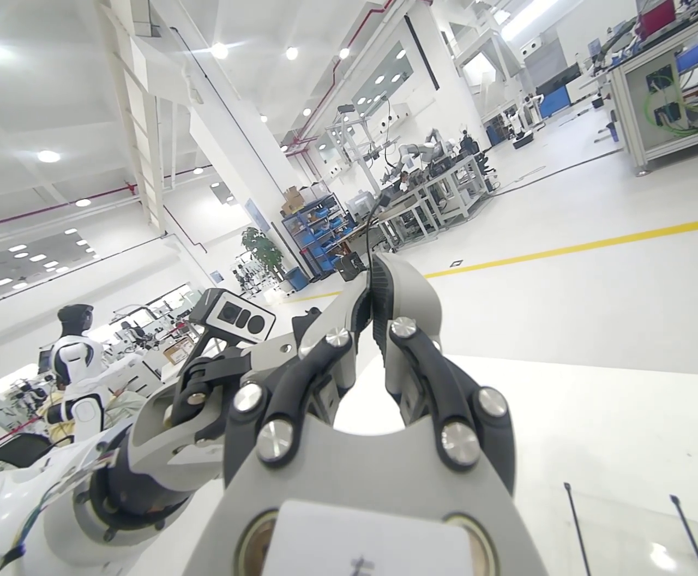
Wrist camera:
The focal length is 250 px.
Given the spot at pixel (102, 319) and the spot at pixel (457, 211), the farther one from the lens is the spot at pixel (102, 319).
The straight-line distance between the spot at pixel (529, 21) and the spot at pixel (102, 319) is 1033 cm.
The segment joining the spot at pixel (457, 211) and the spot at pixel (639, 161) has a length of 189 cm.
Measured from the camera, the spot at pixel (548, 30) is 459 cm away.
When the spot at pixel (639, 161) and the spot at pixel (154, 187) are compared by distance to the camera, the closer is the spot at pixel (639, 161).
A string stretched from the spot at pixel (154, 187) to the spot at pixel (223, 201) would measure 136 cm.
Relative to the spot at pixel (529, 21), the spot at pixel (223, 201) is further back by 172 cm.
